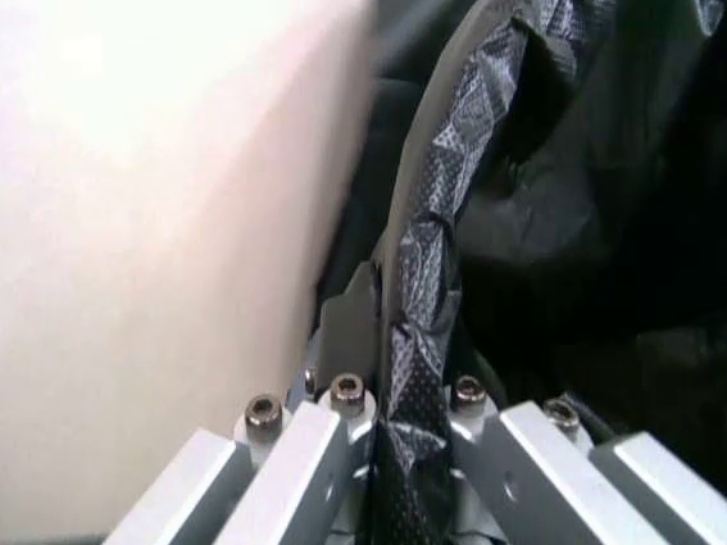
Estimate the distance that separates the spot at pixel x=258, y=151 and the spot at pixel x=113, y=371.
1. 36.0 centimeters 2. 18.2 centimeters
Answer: 2
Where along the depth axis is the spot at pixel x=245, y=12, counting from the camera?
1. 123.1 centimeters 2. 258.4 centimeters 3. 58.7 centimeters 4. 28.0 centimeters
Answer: 4
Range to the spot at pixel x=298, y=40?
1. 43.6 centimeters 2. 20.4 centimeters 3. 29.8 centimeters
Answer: 3
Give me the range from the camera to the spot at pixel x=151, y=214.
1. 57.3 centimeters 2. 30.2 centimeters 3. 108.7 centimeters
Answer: 2
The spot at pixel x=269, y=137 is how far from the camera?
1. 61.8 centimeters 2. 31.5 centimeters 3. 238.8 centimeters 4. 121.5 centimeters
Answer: 2
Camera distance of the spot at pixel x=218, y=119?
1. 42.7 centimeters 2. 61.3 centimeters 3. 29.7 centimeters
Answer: 3
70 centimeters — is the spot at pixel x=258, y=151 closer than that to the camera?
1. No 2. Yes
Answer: 2
